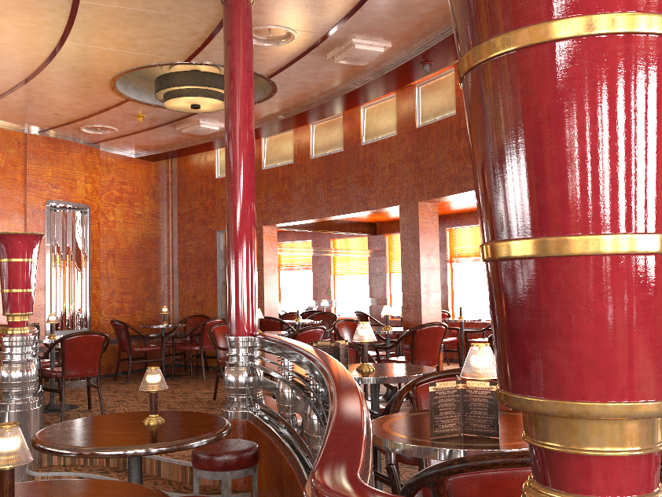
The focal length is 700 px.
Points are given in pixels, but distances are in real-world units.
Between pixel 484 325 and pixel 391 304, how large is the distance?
6.27 ft

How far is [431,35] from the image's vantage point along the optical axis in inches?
226

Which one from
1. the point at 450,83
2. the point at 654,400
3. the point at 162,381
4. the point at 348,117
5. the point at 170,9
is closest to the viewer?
the point at 654,400

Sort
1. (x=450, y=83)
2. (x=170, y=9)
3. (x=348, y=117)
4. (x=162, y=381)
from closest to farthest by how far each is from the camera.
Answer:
(x=162, y=381)
(x=170, y=9)
(x=450, y=83)
(x=348, y=117)

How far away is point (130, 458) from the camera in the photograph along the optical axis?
3048 millimetres

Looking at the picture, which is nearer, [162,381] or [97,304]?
[162,381]

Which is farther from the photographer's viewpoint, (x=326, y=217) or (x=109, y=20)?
(x=326, y=217)

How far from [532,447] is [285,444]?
2.88 m

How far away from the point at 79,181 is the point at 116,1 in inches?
185

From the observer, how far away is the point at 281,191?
31.0 feet

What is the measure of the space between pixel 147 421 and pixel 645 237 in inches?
110

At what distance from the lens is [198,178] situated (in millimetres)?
10614

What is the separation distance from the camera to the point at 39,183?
8614 millimetres

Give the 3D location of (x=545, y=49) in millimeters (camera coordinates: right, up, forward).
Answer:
(229, 212, 749)

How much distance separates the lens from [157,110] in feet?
25.7

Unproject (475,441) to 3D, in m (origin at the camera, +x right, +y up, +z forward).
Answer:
(0.40, -0.53, 1.94)

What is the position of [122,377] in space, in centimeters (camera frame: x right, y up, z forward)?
(-286, -177, 951)

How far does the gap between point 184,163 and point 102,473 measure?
6563 mm

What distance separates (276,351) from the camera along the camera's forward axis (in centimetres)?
398

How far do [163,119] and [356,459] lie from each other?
25.1ft

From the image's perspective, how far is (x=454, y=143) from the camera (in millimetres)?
6899

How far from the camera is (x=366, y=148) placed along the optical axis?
819 cm

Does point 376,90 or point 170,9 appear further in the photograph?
point 376,90
